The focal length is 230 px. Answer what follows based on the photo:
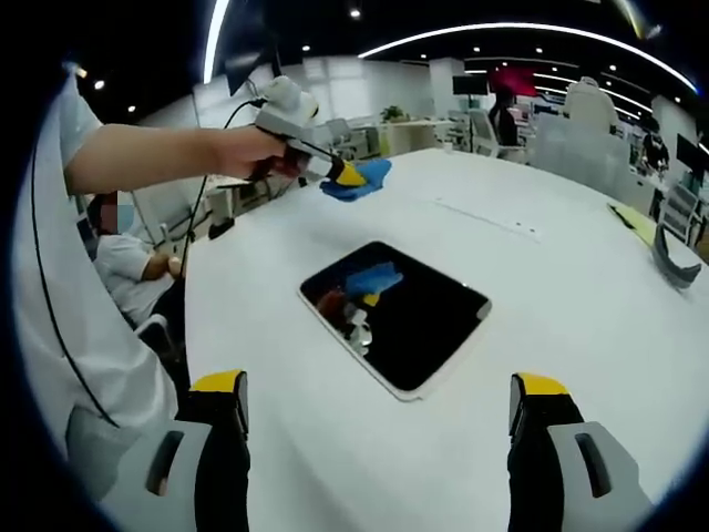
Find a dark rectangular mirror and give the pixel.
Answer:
(397,314)

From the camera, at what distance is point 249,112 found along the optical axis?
2899 millimetres

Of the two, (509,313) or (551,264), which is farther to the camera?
(551,264)

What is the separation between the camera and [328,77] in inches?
127.12

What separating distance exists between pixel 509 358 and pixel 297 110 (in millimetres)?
366

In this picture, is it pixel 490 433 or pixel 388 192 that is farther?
pixel 388 192

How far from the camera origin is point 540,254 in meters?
0.308

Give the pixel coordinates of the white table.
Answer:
[576,333]

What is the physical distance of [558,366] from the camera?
0.549 ft

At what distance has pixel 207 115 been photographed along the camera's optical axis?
8.250ft

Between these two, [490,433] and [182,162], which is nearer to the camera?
[490,433]

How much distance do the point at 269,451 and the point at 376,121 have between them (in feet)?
16.805

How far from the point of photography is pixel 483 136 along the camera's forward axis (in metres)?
1.691

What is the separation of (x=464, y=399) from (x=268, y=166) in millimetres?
371

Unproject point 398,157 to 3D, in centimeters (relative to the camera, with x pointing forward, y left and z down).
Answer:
(94.5, -13.3, -50.1)

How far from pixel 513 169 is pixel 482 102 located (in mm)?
3408

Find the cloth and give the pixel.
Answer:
[377, 173]

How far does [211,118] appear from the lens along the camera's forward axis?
2571 mm

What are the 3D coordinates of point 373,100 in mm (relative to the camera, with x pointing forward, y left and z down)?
(3878, -116, -3513)

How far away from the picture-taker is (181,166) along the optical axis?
0.690 ft
